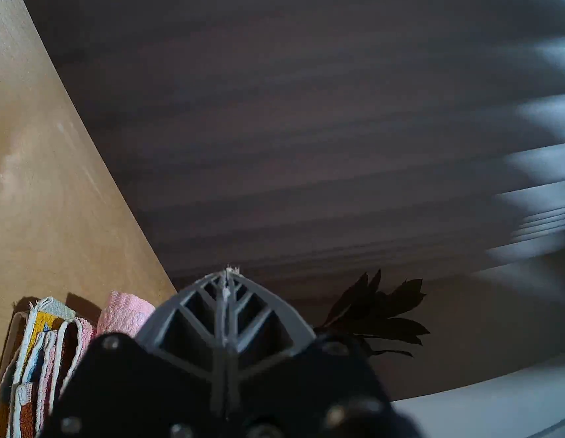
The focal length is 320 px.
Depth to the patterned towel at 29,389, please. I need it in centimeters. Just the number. 20.6
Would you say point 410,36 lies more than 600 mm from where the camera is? yes
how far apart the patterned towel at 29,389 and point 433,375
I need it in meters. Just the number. 1.644
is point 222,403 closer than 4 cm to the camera no
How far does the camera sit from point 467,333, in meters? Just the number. 1.594
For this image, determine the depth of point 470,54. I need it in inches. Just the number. 36.5
